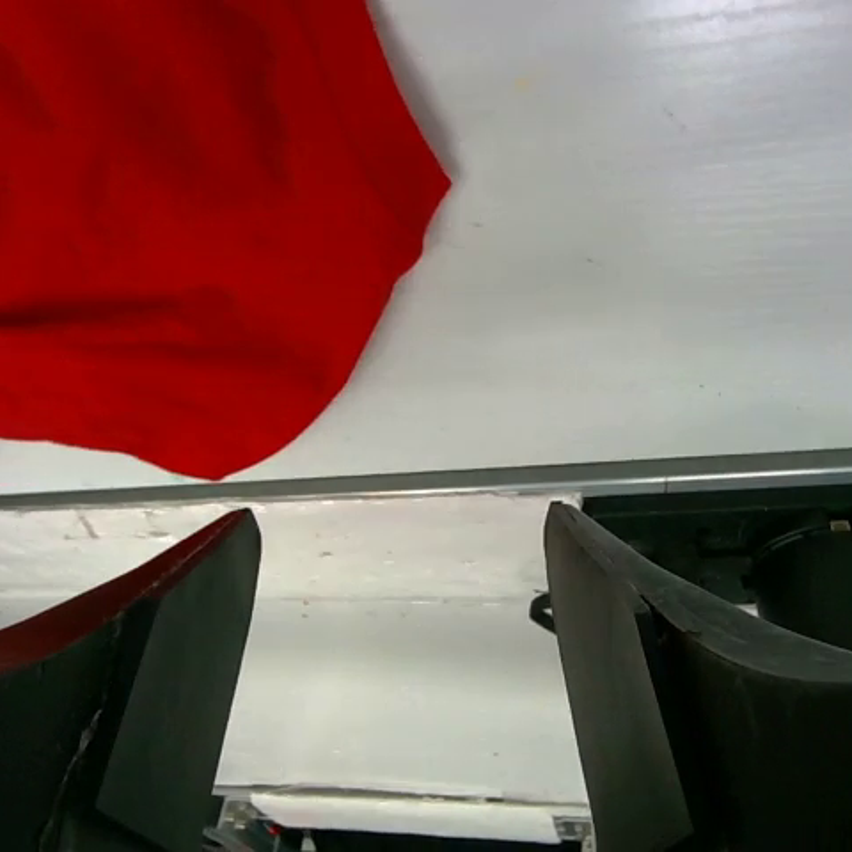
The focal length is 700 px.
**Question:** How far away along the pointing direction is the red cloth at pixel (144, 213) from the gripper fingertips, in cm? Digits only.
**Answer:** 10.2

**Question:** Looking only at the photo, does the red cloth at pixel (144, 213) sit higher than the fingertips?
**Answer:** yes

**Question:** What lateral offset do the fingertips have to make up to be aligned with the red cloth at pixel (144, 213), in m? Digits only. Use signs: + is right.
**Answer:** -0.078

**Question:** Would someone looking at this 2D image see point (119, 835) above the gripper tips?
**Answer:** no

